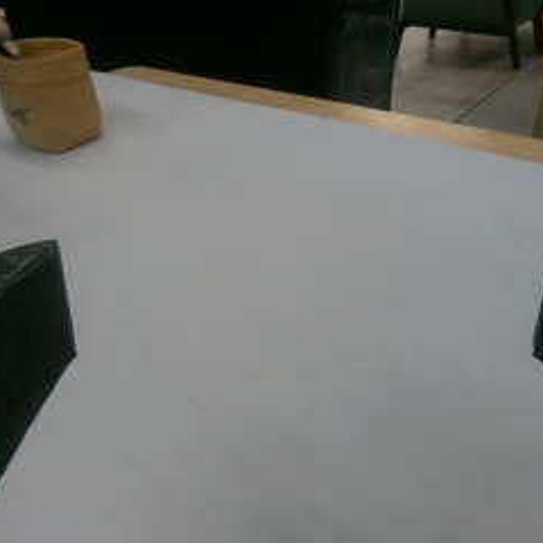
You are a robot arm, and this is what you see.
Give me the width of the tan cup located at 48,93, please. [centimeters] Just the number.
7.4
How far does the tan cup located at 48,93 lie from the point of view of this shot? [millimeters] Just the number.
390
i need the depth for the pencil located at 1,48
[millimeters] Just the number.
383
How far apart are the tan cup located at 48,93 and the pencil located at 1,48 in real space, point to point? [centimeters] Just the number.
4.8
